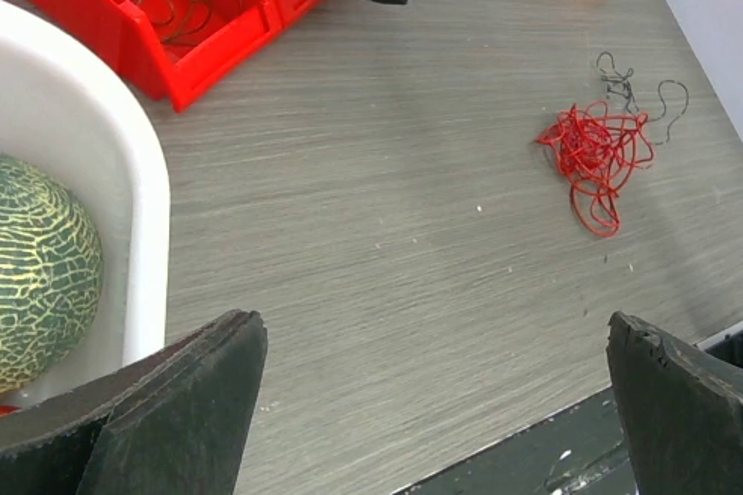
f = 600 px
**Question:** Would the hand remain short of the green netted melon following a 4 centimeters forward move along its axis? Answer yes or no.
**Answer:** yes

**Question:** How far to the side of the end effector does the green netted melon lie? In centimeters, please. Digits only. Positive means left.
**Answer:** +17.1

